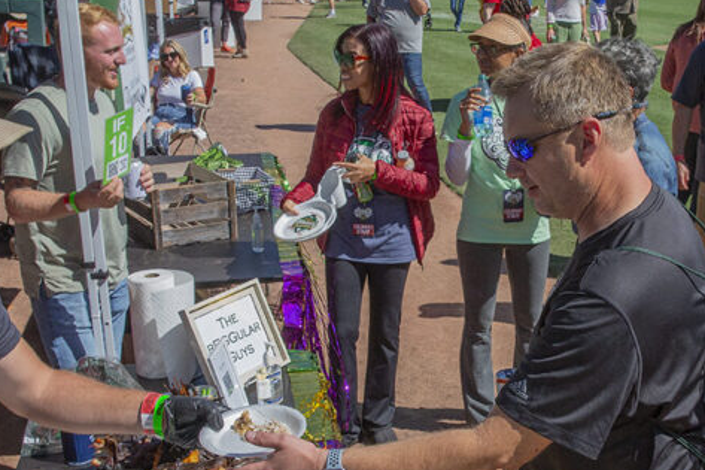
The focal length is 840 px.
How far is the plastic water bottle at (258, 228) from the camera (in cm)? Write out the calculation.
Edges: (258, 208), (257, 253)
Physical span ≈ 28.0 cm
Apparent span = √((258 - 257)² + (253 - 208)²) = 45 px
Distance from the camera = focal length × physical span / apparent span = 840 × 28.0 / 45 = 522.7 cm
